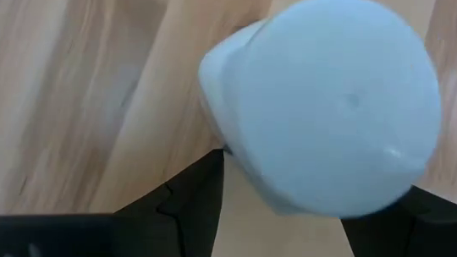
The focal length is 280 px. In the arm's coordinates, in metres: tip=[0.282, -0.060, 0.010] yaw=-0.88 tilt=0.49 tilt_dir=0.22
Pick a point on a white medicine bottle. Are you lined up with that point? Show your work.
White medicine bottle: pixel (324, 102)
Where the gripper would land: (262, 158)
Offset right in the image ≈ -0.007 m (measured parallel to the ground, though from here the point appears right of the landing spot)
Offset up in the image ≈ 0.016 m
Image right, in the arm's axes = (cos(yaw), sin(yaw)) = (cos(-0.88), sin(-0.88)) = (0.637, -0.771)
Image up, in the arm's axes = (-sin(yaw), cos(yaw)) = (0.771, 0.637)
Move = offset right · image right + offset up · image up = -0.007 · (0.637, -0.771) + 0.016 · (0.771, 0.637) = (0.008, 0.016) m
Goal = tip + move = (0.282, -0.060) + (0.008, 0.016) = (0.290, -0.044) m
Distance to move = √(0.008² + 0.016²) = 0.018 m
Lined up (within 0.02 m)? 0.018 < 0.02, so yes
